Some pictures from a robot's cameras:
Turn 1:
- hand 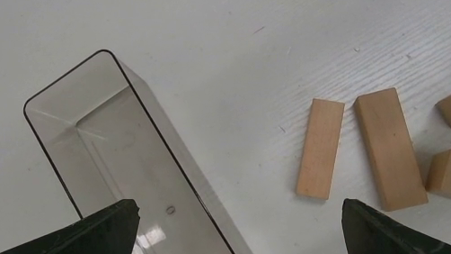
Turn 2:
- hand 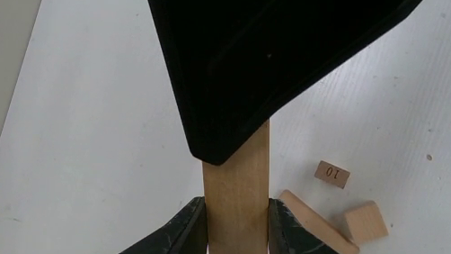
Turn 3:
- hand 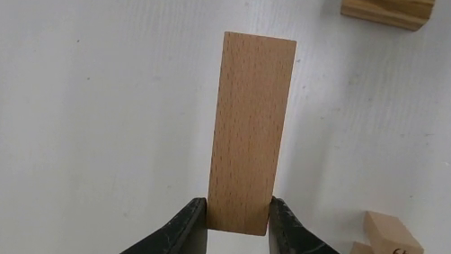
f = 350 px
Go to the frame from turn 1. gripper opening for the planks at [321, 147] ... 25 millimeters.
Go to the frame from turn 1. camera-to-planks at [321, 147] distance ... 266 millimeters.
